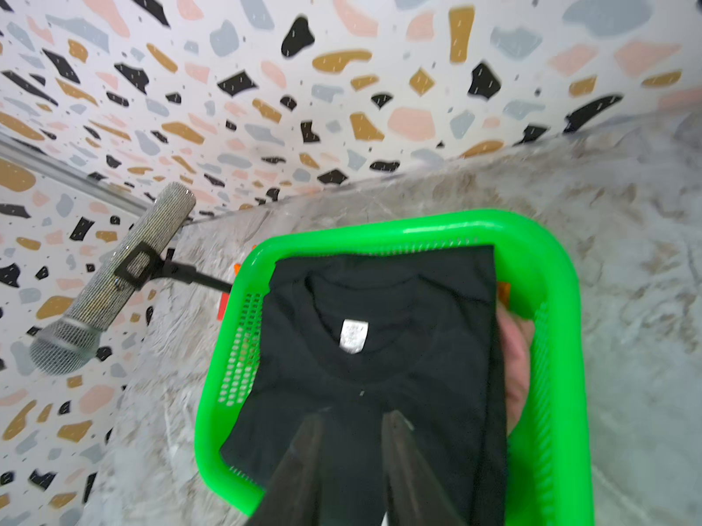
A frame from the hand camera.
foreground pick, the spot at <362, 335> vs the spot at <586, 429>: The spot at <586, 429>
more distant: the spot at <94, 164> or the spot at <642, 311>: The spot at <94, 164>
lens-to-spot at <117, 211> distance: 28.2 inches
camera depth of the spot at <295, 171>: 20.2 inches
